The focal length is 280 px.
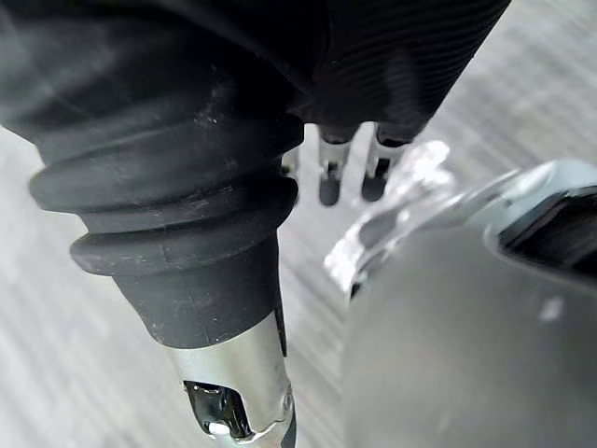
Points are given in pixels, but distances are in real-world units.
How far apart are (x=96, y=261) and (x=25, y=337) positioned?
49.01 inches

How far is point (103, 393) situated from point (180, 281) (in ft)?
3.525

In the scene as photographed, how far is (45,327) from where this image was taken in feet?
2.896

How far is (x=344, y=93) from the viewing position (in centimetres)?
8.5

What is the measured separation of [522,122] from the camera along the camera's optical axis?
0.502m

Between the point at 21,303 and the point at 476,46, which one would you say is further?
the point at 21,303

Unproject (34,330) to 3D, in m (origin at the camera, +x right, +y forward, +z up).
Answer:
(-0.831, 0.903, -0.309)

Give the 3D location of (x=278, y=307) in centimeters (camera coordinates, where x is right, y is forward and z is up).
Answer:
(-0.4, 9.1, -2.3)

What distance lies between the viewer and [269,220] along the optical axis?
0.065 meters

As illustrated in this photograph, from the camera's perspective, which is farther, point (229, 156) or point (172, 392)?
point (172, 392)

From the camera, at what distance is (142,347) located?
778mm

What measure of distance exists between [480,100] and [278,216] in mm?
614

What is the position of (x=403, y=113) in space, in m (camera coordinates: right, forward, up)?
(0.042, 0.106, 0.046)

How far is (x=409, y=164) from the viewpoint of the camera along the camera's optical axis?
21.41 inches

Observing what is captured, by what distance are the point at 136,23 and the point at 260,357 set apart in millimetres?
84

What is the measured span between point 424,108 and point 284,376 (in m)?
0.119

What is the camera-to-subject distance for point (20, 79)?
0.039 meters

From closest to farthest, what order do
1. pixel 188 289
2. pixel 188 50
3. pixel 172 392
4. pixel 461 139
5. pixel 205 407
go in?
pixel 188 50, pixel 188 289, pixel 205 407, pixel 461 139, pixel 172 392

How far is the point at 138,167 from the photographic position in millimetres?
50

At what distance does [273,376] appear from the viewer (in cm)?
9.6

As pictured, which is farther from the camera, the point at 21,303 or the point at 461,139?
the point at 21,303

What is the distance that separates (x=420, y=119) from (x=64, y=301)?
1.052m

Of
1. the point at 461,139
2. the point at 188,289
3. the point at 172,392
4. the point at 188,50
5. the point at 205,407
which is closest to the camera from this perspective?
the point at 188,50
